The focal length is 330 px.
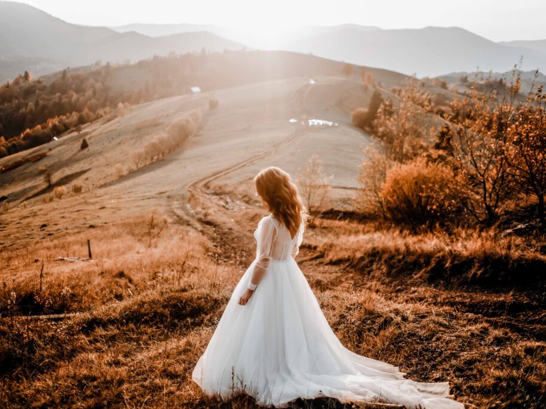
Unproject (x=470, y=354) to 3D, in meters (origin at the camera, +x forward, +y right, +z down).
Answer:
(4.98, 2.96, 2.25)

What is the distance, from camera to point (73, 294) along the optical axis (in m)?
7.87

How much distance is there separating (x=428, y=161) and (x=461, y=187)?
4521mm

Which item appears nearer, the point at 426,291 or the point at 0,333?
the point at 0,333

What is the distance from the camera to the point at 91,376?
4.87m

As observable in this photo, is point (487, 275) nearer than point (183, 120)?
Yes

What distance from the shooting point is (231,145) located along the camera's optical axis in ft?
170

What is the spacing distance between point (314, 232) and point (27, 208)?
25.1 metres

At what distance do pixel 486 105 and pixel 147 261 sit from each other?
13.5m

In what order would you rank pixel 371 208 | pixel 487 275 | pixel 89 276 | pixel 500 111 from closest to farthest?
pixel 487 275, pixel 89 276, pixel 500 111, pixel 371 208

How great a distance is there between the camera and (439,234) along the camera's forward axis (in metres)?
11.5

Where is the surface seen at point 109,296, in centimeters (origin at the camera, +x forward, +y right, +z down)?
(820, -416, 234)

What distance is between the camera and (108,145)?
211 ft

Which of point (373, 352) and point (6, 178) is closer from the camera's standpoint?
point (373, 352)

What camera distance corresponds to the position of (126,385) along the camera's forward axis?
4.66m

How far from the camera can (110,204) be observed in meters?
26.0

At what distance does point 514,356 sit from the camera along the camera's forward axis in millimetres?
4773

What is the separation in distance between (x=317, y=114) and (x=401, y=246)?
70.6 m

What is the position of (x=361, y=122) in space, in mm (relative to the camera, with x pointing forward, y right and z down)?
(75155, 20206, -18771)

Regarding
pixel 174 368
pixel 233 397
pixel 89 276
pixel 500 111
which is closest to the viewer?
pixel 233 397

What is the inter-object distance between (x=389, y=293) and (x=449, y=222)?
8.49m

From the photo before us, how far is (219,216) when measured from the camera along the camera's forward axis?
2173 cm

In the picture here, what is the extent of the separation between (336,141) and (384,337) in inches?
1998
